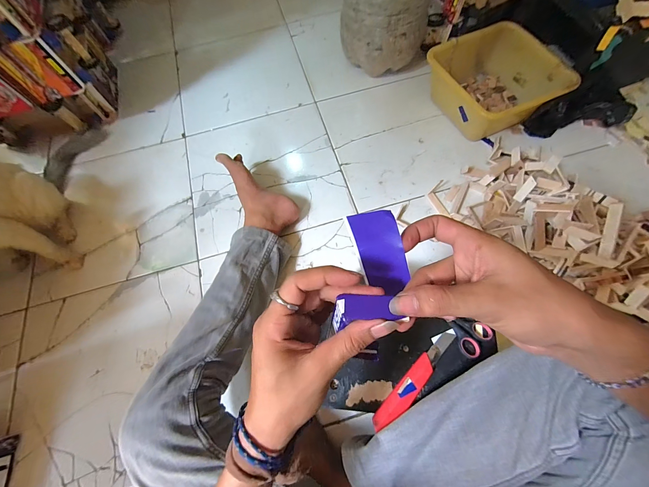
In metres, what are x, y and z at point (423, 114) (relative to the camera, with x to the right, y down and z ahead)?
(0.274, -0.357, 0.756)

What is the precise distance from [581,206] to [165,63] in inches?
47.10

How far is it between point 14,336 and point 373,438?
77.0cm

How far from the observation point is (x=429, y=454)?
34.8cm

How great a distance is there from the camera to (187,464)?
34.7 centimetres

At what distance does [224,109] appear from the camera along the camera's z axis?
815 mm

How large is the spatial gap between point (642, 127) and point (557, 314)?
91.1 centimetres

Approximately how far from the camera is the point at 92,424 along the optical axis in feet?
1.717

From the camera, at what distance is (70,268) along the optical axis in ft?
2.108

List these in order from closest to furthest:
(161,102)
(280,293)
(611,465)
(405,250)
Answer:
(280,293)
(405,250)
(611,465)
(161,102)

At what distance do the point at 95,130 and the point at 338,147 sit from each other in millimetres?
695

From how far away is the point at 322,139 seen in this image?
0.754 m

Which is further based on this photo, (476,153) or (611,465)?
(476,153)

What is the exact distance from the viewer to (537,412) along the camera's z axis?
11.26 inches

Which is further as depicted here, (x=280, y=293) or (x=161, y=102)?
(x=161, y=102)

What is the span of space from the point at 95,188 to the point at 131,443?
0.664 m

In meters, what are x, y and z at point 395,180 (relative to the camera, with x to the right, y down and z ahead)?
(0.179, -0.161, 0.696)

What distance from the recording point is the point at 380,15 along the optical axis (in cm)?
66.3

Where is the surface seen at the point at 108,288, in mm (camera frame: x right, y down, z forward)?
(-498, 103, 630)

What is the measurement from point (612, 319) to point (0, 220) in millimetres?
962

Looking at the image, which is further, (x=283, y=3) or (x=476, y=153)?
(x=283, y=3)

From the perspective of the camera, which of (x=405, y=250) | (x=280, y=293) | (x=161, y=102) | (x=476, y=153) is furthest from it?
(x=161, y=102)

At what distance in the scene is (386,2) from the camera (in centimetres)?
63.3
